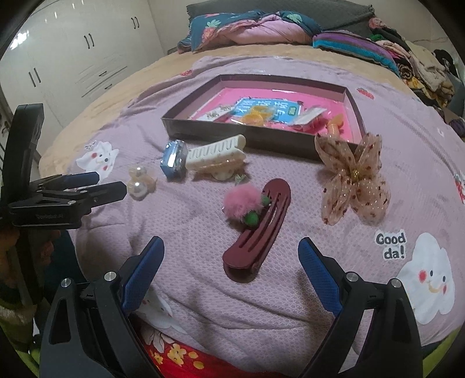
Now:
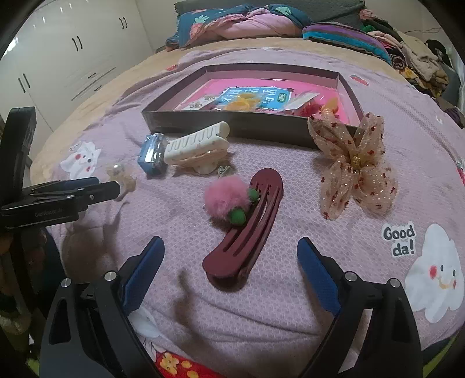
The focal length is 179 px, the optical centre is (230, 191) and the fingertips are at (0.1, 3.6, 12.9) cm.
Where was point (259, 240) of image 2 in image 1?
[269, 240]
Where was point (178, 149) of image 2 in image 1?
[199, 157]
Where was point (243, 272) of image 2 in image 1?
[256, 265]
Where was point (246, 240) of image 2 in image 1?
[258, 238]
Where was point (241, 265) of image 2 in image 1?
[254, 259]
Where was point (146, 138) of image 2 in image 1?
[168, 144]
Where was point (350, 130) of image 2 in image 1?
[352, 147]
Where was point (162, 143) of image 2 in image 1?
[182, 150]
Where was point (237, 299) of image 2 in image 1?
[249, 289]
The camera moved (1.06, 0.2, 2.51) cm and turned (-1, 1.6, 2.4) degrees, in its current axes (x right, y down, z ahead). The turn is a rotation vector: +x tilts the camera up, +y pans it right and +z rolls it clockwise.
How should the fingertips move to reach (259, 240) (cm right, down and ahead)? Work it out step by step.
Match in image 1: (269, 240)
Lens distortion: small
With the camera's turn undone = (269, 240) rotated by (1, -1.6, -2.4) degrees = (266, 235)
Parallax in x = 266 - 259 = 7 px, too small to triangulate
Depth: about 13.4 cm
Right of the camera: about 2.3 cm
Down from the camera: about 3.9 cm
Offset = (right, down, depth) - fingertips = (2.3, 3.9, 13.4) - (0.1, 3.6, 12.9) = (2.2, 0.3, 0.5) cm
Between the fingers? maybe
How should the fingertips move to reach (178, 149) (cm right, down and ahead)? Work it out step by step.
Match in image 1: (199, 157)
Lens distortion: too large to triangulate
Depth: about 17.6 cm
Right of the camera: about -5.4 cm
Down from the camera: about -4.4 cm
Offset = (right, down, depth) - fingertips = (-5.4, -4.4, 17.6) - (0.1, 3.6, 12.9) = (-5.5, -8.0, 4.7) cm
Between the fingers? no
